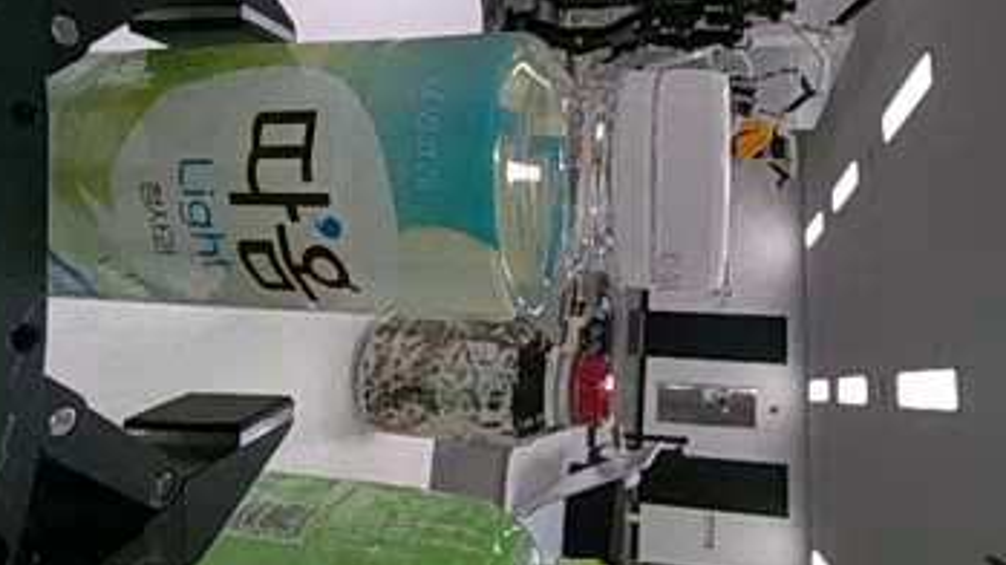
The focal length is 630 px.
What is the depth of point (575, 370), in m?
0.328
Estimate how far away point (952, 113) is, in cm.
443.0
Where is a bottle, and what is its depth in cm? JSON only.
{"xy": [335, 177], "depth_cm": 10.1}
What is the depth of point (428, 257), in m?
0.102
